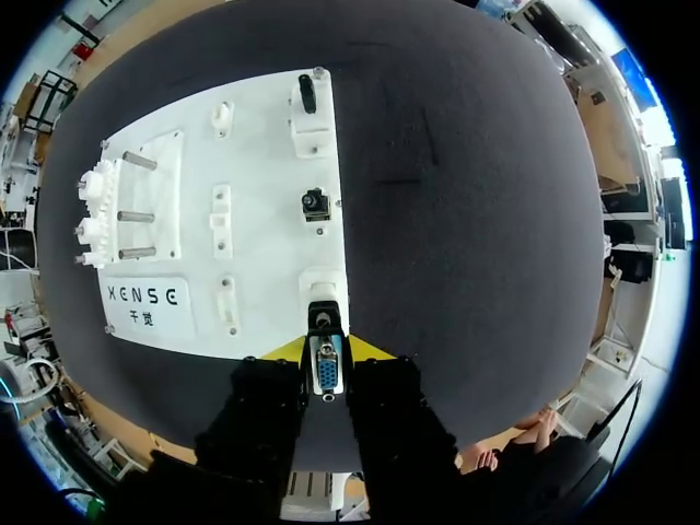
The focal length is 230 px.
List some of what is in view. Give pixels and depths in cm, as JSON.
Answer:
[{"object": "multi-pin plug", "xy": [325, 370], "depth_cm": 9.7}]

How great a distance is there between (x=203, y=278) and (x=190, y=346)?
7.2cm

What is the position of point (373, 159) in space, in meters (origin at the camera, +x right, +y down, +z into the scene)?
(0.029, -0.078, 0.174)

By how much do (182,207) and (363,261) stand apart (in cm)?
16.2

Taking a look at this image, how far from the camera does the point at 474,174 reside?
0.579 feet

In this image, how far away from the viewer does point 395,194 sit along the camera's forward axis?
17.7cm

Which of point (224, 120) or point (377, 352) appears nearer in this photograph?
point (377, 352)

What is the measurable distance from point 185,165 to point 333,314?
179 mm

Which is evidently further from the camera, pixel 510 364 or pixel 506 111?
pixel 510 364

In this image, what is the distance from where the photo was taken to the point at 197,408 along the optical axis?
18.7 cm

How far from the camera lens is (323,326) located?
0.104 m

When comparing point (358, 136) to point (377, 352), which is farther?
point (358, 136)

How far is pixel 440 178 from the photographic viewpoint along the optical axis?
176mm

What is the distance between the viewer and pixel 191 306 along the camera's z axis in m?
0.172

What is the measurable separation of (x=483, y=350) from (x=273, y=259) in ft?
0.731

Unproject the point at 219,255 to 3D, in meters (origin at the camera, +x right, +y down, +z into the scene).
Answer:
(-0.093, 0.000, 0.167)

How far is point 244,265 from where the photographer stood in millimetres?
170

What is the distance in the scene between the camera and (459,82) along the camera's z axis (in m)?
0.168
